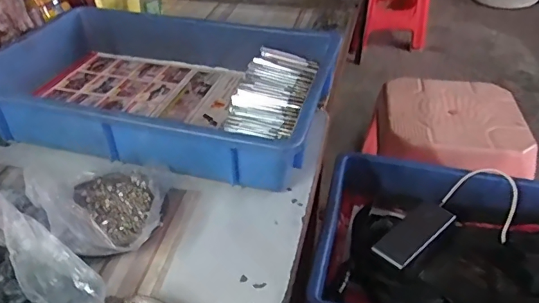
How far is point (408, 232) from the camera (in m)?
0.597
